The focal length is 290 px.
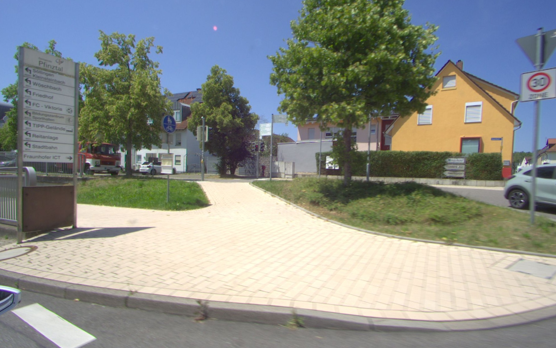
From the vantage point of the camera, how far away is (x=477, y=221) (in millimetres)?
6903

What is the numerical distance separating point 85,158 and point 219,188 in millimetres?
8594

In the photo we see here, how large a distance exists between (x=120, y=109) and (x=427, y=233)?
622 inches

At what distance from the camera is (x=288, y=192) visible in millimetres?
12322

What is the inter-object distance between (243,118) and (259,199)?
16.8 meters

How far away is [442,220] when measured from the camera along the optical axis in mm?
6800

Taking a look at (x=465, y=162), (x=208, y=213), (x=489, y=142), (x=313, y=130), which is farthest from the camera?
(x=313, y=130)

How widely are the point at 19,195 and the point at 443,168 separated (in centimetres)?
2246

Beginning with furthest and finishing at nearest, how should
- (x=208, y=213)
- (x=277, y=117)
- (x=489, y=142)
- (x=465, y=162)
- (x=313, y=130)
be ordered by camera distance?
(x=313, y=130)
(x=489, y=142)
(x=465, y=162)
(x=277, y=117)
(x=208, y=213)

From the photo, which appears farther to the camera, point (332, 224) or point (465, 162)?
point (465, 162)

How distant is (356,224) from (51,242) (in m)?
6.49

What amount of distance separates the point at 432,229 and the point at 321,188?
4.79m

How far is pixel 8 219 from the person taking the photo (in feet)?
22.0

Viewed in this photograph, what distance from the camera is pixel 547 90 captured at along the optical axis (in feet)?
19.4

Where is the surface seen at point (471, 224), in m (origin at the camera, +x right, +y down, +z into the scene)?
(4.53, 1.13, 6.75)

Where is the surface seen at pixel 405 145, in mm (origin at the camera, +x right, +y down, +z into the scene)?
(11566, -2460, 26295)

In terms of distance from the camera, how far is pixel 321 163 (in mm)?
24656

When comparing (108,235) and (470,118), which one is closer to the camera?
(108,235)

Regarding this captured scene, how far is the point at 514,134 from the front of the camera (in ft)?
72.0

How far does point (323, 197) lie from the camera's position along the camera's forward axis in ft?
32.3

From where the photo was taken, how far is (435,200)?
787cm

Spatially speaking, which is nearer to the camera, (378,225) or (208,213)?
(378,225)

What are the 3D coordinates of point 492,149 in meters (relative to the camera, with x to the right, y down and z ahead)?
(16.73, -1.87, 22.64)
